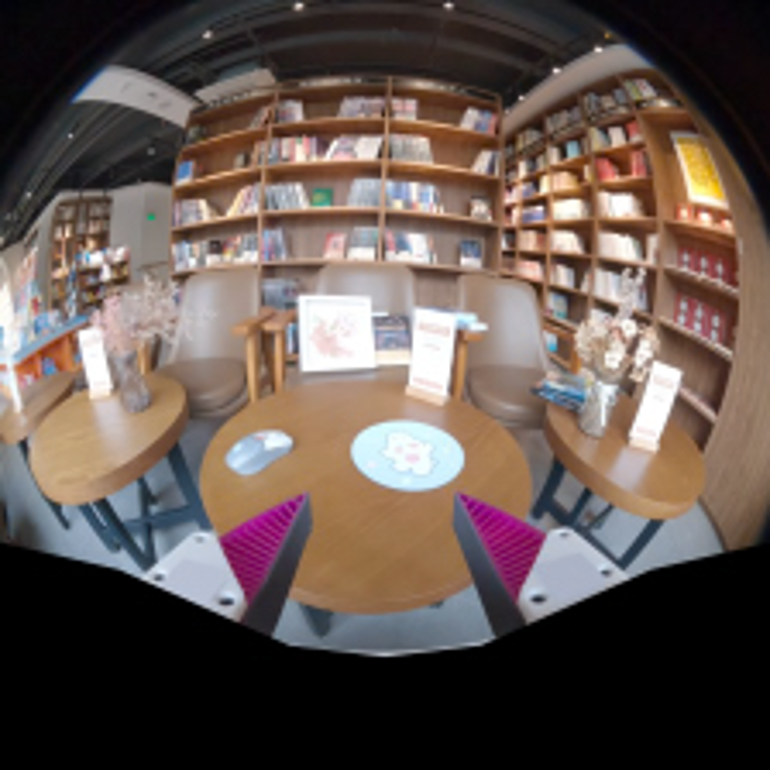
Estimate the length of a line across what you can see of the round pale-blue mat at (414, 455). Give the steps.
True size: about 19.7 cm
Edges: (352, 455), (462, 455)
Size in the image = 462 - 352 = 110 px
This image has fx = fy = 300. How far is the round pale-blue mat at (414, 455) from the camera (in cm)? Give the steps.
Distance from the camera = focal length * true size / size in the image = 300 * 19.7 / 110 = 53.7 cm
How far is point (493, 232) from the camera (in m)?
1.992
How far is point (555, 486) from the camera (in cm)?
89.3
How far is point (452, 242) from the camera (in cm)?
216.4
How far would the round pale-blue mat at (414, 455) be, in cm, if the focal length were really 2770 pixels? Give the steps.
Distance from the camera = focal length * true size / size in the image = 2770 * 19.7 / 110 = 496.1 cm
